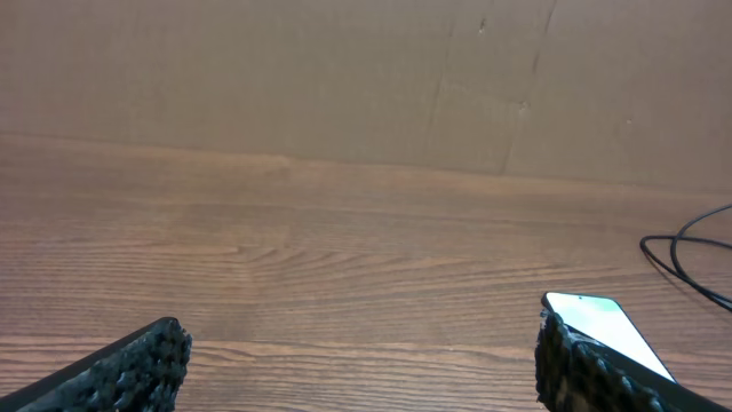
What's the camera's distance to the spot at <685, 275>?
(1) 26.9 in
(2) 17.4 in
(2) 17.4 in
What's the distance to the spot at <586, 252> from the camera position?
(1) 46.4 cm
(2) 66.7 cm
(1) 46.4 cm
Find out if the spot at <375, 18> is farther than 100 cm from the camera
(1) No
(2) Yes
(1) No
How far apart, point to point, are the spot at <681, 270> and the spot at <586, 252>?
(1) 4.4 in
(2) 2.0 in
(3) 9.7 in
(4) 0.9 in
(1) 4.4 in
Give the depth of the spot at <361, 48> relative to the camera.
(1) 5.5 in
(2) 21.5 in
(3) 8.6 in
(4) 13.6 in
(2) 21.5 in
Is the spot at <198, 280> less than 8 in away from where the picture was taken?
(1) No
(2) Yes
(1) No
